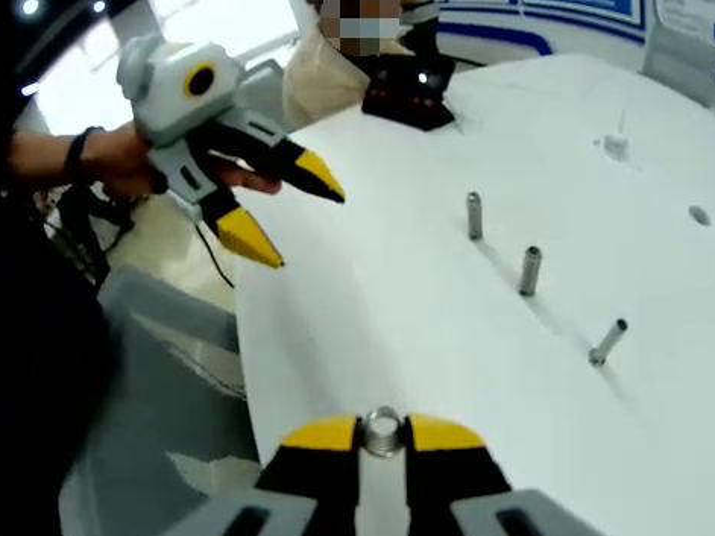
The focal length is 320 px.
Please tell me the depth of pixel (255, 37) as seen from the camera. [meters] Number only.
3.116

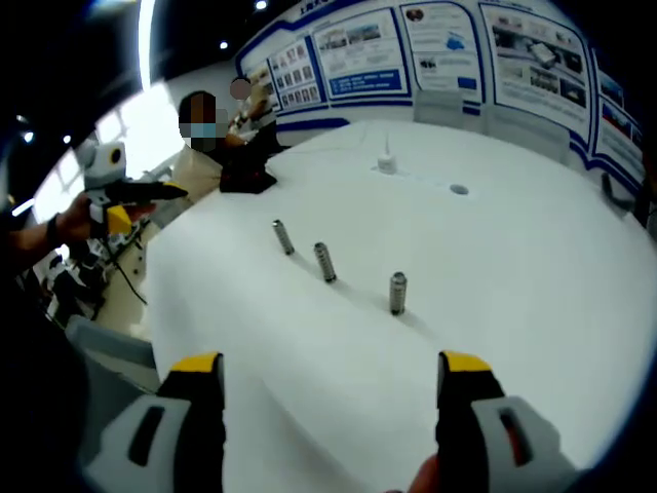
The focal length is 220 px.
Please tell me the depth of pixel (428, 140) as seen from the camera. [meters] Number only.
0.605

